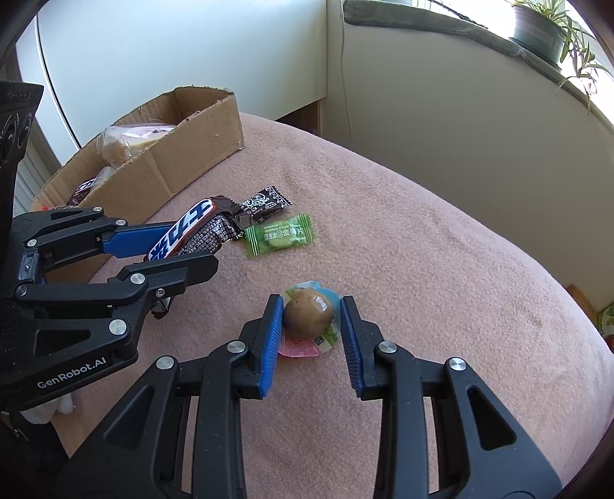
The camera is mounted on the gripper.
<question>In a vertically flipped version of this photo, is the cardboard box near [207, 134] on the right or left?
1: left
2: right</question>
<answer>1</answer>
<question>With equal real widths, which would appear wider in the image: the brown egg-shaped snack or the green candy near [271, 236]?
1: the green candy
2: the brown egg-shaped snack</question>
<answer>2</answer>
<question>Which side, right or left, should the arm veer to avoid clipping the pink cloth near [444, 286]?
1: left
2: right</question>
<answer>1</answer>
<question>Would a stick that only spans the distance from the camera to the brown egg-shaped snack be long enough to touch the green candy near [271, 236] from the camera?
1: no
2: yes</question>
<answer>1</answer>
